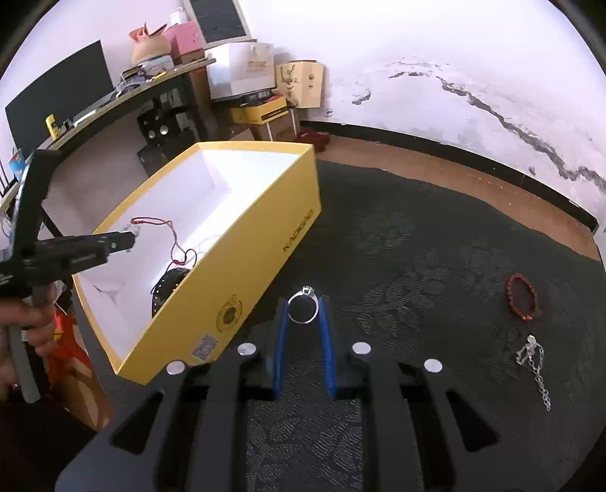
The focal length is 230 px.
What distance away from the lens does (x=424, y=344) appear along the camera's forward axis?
0.195 metres

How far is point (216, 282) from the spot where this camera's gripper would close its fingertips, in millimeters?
91

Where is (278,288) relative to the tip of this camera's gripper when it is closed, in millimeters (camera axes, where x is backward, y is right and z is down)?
(-137, -31, 11)

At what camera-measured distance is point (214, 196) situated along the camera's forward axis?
16.24 inches

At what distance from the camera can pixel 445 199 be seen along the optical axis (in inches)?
12.97

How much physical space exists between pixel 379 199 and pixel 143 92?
90.0 centimetres

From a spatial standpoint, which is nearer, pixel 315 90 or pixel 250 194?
pixel 250 194

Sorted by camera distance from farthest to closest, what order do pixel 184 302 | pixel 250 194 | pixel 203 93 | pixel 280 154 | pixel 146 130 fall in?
pixel 203 93 > pixel 146 130 > pixel 250 194 > pixel 280 154 > pixel 184 302

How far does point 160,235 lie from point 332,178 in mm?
326

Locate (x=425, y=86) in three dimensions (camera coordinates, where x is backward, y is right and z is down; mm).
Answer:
(-971, 711, -944)

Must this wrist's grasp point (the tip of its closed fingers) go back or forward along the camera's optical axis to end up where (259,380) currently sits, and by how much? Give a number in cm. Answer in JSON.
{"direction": "back", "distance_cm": 6.1}

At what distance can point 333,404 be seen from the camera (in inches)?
6.84

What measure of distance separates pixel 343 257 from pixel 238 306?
13.8 cm

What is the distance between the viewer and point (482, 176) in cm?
108.0

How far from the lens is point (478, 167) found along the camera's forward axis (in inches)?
43.37

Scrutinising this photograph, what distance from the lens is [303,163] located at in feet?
0.827

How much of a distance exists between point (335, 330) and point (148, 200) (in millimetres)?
365

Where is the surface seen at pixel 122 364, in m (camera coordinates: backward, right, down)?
(-0.110, -0.130, 0.083)

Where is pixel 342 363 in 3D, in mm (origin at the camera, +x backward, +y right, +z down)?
(-77, 14, 42)

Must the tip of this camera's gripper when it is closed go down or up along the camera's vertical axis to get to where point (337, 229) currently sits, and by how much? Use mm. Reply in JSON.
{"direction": "up", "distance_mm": 61}

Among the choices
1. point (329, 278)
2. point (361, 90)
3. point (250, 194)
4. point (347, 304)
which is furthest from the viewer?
point (361, 90)

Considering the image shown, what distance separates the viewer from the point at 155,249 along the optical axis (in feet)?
1.121

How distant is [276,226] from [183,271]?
0.118 meters

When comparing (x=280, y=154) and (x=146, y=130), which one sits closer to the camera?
(x=280, y=154)

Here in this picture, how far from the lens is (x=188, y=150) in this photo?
1.149 feet

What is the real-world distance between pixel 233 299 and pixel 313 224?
165 millimetres

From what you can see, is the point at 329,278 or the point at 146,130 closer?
the point at 329,278
